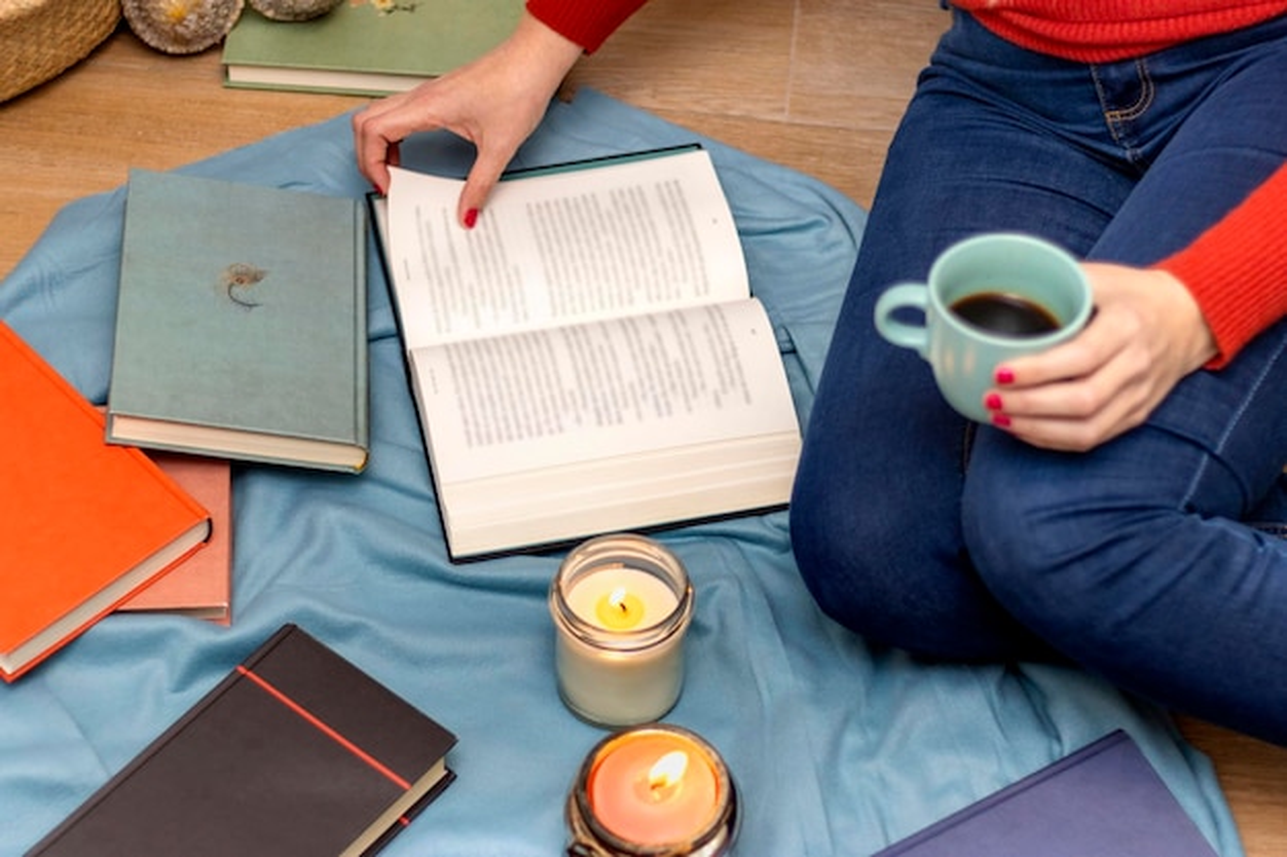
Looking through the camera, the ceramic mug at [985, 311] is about 1.2m away.
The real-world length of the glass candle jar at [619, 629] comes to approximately 0.1m.
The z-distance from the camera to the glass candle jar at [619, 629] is 1.3m.
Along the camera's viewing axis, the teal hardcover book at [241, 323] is 1.5m out.
